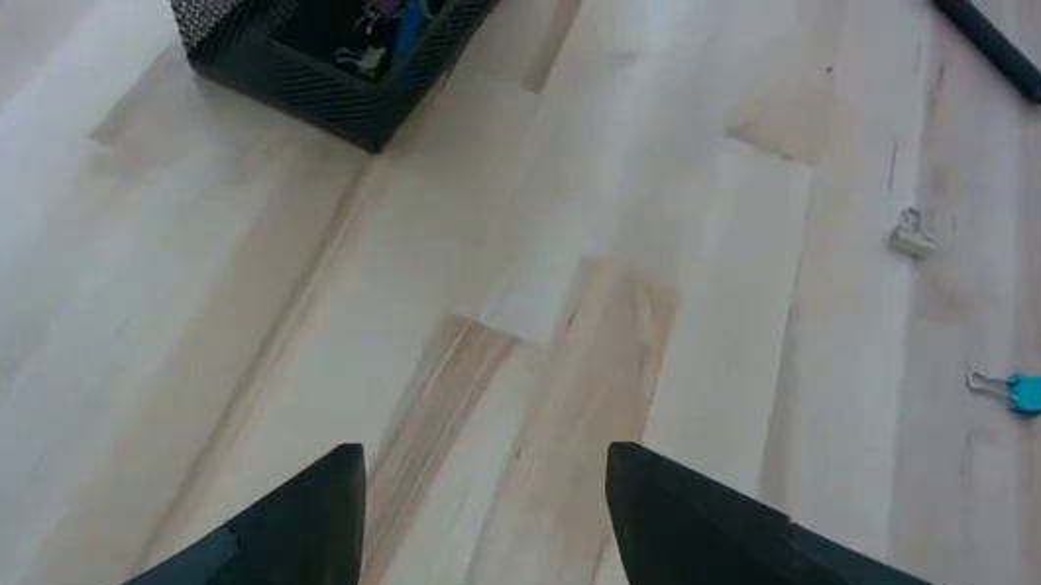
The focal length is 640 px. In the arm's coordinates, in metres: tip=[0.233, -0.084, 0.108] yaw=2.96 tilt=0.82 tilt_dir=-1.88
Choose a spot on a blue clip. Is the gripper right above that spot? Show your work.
Blue clip: at (1020, 385)
Going straight down, the gripper lands at: (415, 567)
Offset right in the picture ≈ 0.234 m
Offset up in the picture ≈ 0.067 m
Picture right, in the arm's axes = (cos(yaw), sin(yaw)) = (cos(2.96), sin(2.96)) = (-0.984, 0.181)
Picture up, in the arm's axes = (-sin(yaw), cos(yaw)) = (-0.181, -0.984)
Move = offset right * picture right + offset up * picture up = 0.234 * (-0.984, 0.181) + 0.067 * (-0.181, -0.984) = (-0.242, -0.024) m
Goal = tip + move = (0.233, -0.084) + (-0.242, -0.024) = (-0.009, -0.108) m
Length of the move = sqrt((-0.242)^2 + (-0.024)^2) = 0.243 m
Lined up (within 0.02 m)? 0.243 >= 0.02, so no
